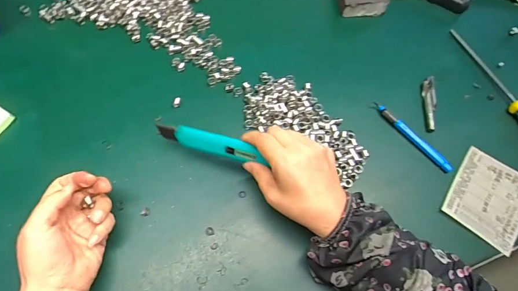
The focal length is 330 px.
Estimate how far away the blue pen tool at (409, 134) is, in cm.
41.8
